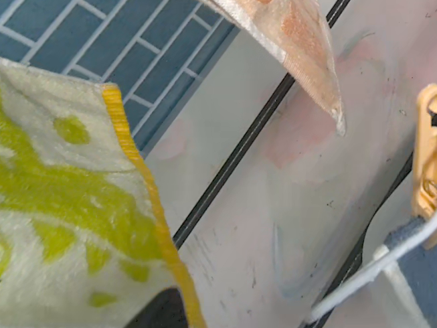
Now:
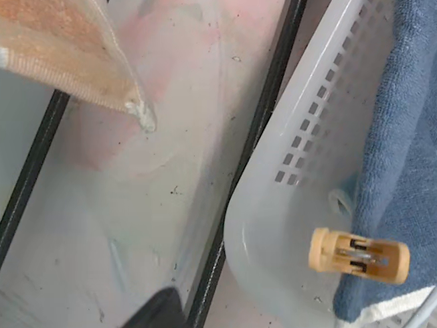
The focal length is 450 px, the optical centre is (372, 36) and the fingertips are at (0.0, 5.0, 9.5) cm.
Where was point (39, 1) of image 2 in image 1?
[302, 29]
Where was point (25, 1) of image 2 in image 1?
[296, 27]
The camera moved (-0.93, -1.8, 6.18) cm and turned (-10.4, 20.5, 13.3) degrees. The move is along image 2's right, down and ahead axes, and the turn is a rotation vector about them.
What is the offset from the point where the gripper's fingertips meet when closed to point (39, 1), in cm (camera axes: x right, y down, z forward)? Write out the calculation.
Same point in image 1: (302, 29)
Lens distortion: small
Without the rotation = (302, 29) rotated by (10.4, -20.5, -13.3) degrees = (107, -21)
Shift in x = 107 − 39 = 68 px
Pixels from centre = 107 − 372 = -265 px
Depth = (focal length × move right − pixels from centre × move ahead) ÷ shift = (450 × (-0.93) − (-265) × 6.18) ÷ 68 = (-418.5 − (-1637.7)) ÷ 68 = 1219.2 ÷ 68 = 17.9 cm
Right of the camera = (x − centre x) × depth ÷ focal length = (39 − 372) × 17.9 ÷ 450 = -13.2 cm
Down from the camera = (y − centre y) × depth ÷ focal length = (1 − 36) × 17.9 ÷ 450 = -1.4 cm
From the fingertips = (right, down, depth) − fingertips = (-13.2, -1.4, 17.9) − (0.0, 5.0, 9.5) = (-13.2, -6.4, 8.4) cm
Would closing now pinch that exact spot? no
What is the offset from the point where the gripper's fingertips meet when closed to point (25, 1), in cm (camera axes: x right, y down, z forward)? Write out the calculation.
Same point in image 1: (296, 27)
Lens distortion: small
Without the rotation = (296, 27) rotated by (10.4, -20.5, -13.3) degrees = (99, -22)
Shift in x = 99 − 25 = 74 px
Pixels from centre = 99 − 372 = -273 px
Depth = (focal length × move right − pixels from centre × move ahead) ÷ shift = (450 × (-0.93) − (-273) × 6.18) ÷ 74 = (-418.5 − (-1687.14)) ÷ 74 = 1268.64 ÷ 74 = 17.1 cm
Right of the camera = (x − centre x) × depth ÷ focal length = (25 − 372) × 17.1 ÷ 450 = -13.2 cm
Down from the camera = (y − centre y) × depth ÷ focal length = (1 − 36) × 17.1 ÷ 450 = -1.3 cm
From the fingertips = (right, down, depth) − fingertips = (-13.2, -1.3, 17.1) − (0.0, 5.0, 9.5) = (-13.2, -6.3, 7.6) cm
Would closing now pinch that exact spot? no
